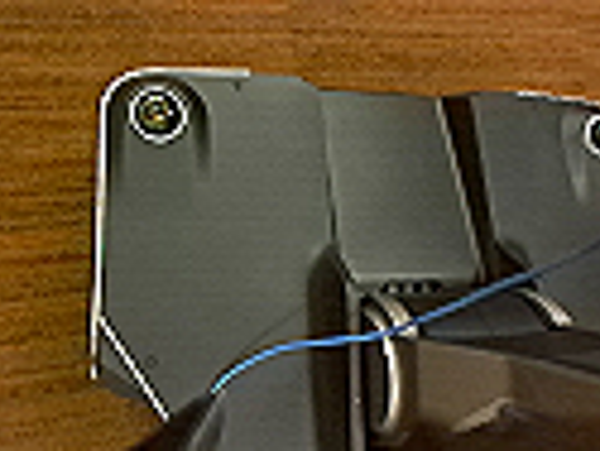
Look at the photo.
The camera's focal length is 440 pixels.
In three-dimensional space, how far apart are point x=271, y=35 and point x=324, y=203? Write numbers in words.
Thirty-two centimetres.
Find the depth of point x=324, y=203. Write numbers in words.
Forty-five centimetres.
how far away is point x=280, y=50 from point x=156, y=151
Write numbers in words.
Twenty-eight centimetres.
